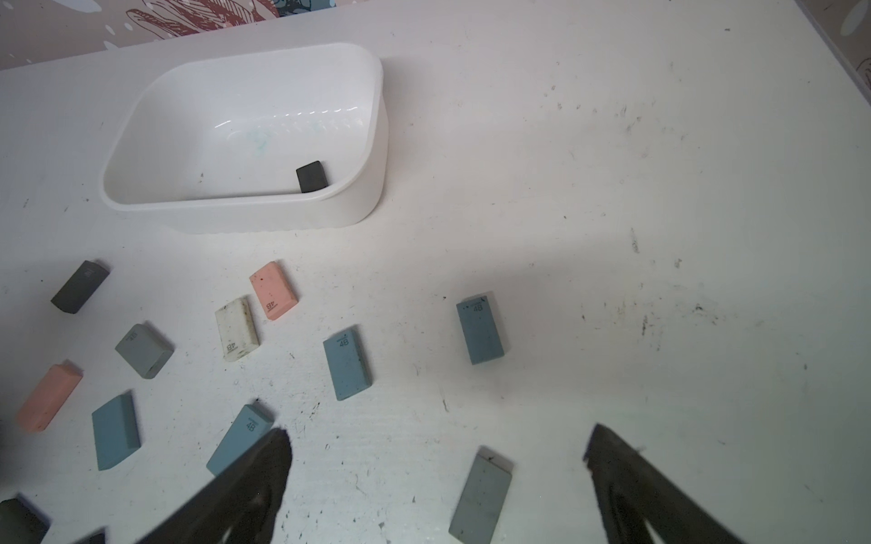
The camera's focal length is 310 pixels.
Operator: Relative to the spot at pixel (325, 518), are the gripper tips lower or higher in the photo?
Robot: higher
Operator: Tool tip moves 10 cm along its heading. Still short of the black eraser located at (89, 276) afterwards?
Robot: yes
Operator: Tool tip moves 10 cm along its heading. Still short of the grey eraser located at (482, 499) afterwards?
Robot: no
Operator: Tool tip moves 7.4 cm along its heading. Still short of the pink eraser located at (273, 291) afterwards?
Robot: yes
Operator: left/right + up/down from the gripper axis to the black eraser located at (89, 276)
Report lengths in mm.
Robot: left: 341, down: 51
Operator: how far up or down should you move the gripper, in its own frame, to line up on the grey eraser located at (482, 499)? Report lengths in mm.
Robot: down: 127
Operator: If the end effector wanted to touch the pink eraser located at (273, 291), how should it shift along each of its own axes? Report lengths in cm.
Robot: left: 14.3, down: 4.6, forward: 16.3
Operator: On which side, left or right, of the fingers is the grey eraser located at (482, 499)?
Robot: right
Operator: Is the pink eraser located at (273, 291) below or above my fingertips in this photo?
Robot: above
